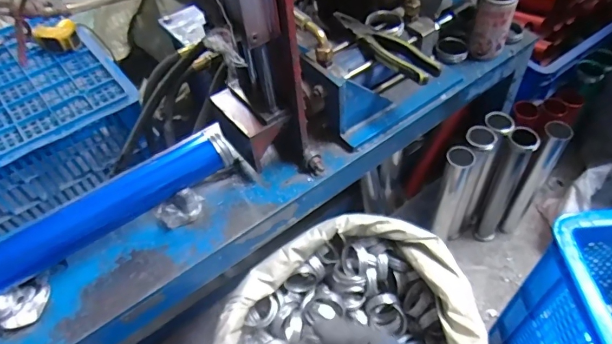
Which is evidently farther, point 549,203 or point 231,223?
point 549,203

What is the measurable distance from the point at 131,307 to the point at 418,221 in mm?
684

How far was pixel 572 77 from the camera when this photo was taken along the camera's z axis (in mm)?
907

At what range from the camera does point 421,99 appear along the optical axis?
687 millimetres

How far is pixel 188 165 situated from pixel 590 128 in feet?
3.400

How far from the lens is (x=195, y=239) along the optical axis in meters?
0.563

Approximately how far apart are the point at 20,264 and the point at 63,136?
42.3 centimetres

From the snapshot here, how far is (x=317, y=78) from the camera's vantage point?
0.597 meters

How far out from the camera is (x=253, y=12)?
44.2 centimetres

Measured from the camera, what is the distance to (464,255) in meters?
1.024

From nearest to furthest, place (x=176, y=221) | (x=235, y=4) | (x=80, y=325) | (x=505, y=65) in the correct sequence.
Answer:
(x=235, y=4) < (x=80, y=325) < (x=176, y=221) < (x=505, y=65)

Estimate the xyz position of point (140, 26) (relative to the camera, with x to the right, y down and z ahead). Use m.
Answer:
(-0.431, -0.381, 1.198)

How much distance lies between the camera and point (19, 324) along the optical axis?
49.6cm

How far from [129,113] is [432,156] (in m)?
0.685

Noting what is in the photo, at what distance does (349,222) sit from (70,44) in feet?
2.510

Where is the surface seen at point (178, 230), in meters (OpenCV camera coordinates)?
(-0.163, 0.076, 0.573)

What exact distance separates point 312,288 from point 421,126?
1.074ft

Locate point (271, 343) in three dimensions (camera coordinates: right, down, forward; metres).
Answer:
(-0.049, 0.248, 0.621)

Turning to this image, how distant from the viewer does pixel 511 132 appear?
825mm

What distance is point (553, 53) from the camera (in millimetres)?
931

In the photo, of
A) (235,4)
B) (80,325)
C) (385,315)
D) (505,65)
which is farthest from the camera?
(505,65)

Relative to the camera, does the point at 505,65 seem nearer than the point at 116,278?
No
